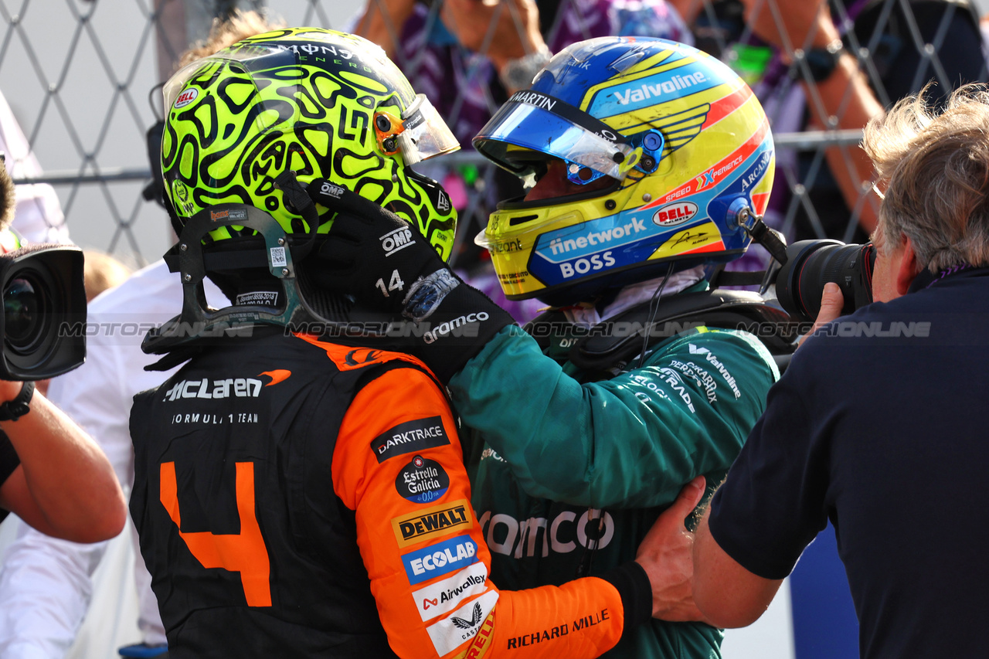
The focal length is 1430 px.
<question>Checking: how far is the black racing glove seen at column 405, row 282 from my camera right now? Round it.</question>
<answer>Around 5 feet.</answer>
